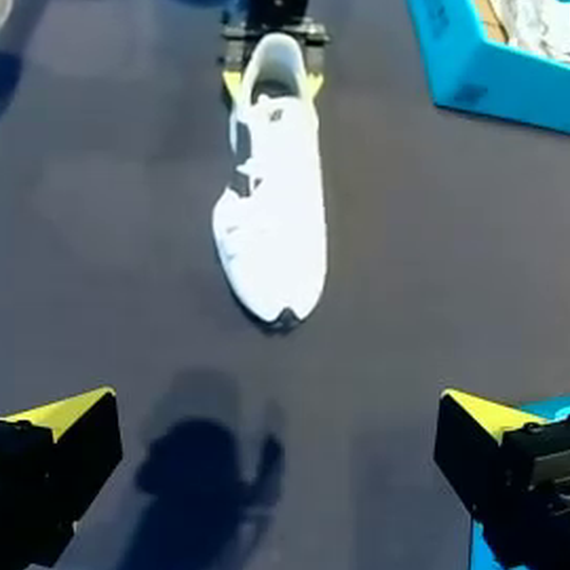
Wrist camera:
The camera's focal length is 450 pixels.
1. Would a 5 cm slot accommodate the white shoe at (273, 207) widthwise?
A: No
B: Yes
A
